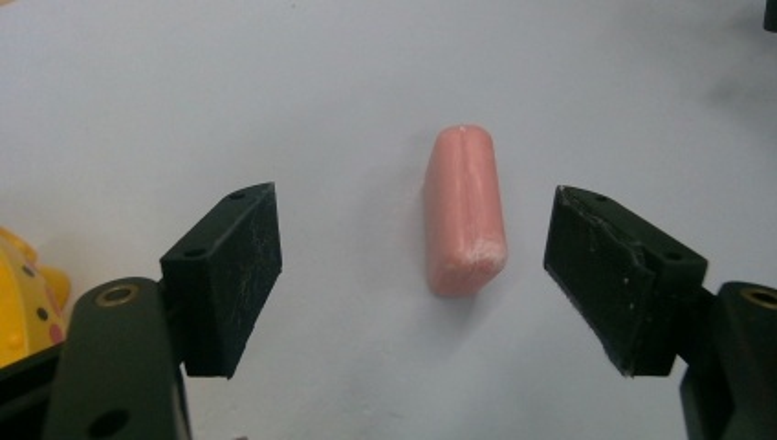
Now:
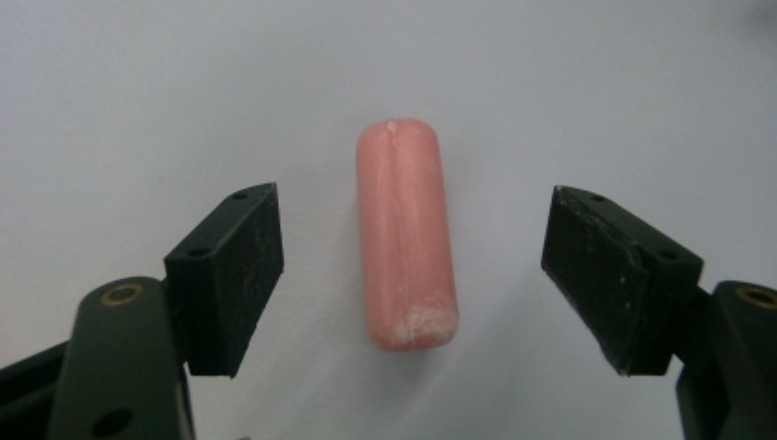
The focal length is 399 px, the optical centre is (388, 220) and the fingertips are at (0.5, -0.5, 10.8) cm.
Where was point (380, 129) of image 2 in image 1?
[454, 129]
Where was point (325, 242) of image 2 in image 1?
[395, 222]
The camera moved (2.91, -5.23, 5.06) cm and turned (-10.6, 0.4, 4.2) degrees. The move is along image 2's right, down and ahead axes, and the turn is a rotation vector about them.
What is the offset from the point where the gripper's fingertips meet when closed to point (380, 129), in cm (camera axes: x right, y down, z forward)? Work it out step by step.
Match in image 1: (454, 129)
Lens distortion: small
With the camera's turn undone = (454, 129) rotated by (10.6, -0.4, -4.2) degrees = (445, 42)
Shift in y = 42 - 129 = -87 px
Pixels from centre = 42 - 220 = -178 px
Depth = (focal length * move down - pixels from centre * move ahead) / shift = (399 * (-5.23) - (-178) * 5.06) / (-87) = (-2086.77 - (-900.68)) / (-87) = -1186.09 / (-87) = 13.6 cm
Right of the camera = (x - centre x) * depth / focal length = (380 - 388) * 13.6 / 399 = -0.3 cm
Down from the camera = (y - centre y) * depth / focal length = (129 - 220) * 13.6 / 399 = -3.1 cm
Offset = (right, down, depth) - fingertips = (-0.3, -3.1, 13.6) - (0.5, -0.5, 10.8) = (-0.8, -2.6, 2.8) cm
Between the fingers? no
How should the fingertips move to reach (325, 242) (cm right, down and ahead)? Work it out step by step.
Match in image 1: (395, 222)
Lens distortion: small
With the camera's turn undone = (395, 222) rotated by (10.6, -0.4, -4.2) degrees = (390, 147)
Shift in y = 147 - 242 = -95 px
Pixels from centre = 147 - 220 = -73 px
Depth = (focal length * move down - pixels from centre * move ahead) / shift = (399 * (-5.23) - (-73) * 5.06) / (-95) = (-2086.77 - (-369.38)) / (-95) = -1717.39 / (-95) = 18.1 cm
Right of the camera = (x - centre x) * depth / focal length = (325 - 388) * 18.1 / 399 = -2.9 cm
Down from the camera = (y - centre y) * depth / focal length = (242 - 220) * 18.1 / 399 = 1.0 cm
Offset = (right, down, depth) - fingertips = (-2.9, 1.0, 18.1) - (0.5, -0.5, 10.8) = (-3.4, 1.5, 7.3) cm
Between the fingers? no
